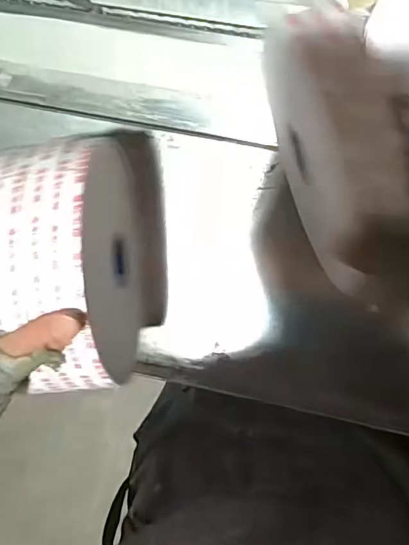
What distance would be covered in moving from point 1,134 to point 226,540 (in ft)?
1.22

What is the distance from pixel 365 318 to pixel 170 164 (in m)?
0.21

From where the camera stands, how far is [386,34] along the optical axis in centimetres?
40.1

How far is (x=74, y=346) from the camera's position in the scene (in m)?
0.29

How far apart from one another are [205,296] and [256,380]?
8.8cm

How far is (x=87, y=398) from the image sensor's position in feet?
4.58

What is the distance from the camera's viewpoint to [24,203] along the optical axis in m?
0.29

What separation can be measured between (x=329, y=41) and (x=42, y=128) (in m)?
0.30

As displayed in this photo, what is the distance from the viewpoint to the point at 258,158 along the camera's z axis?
1.403 ft

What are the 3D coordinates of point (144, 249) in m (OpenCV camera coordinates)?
(-0.054, -0.023, 0.448)

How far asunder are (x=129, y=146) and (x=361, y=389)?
28.2cm

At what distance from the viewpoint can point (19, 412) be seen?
55.03 inches

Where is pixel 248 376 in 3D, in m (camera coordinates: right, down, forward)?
(0.040, 0.090, 0.459)

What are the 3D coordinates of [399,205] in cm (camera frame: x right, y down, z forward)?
(9.3, -3.3, 23.7)

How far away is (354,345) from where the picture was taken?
417mm

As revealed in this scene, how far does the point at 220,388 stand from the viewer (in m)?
0.47

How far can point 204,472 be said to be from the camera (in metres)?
0.42
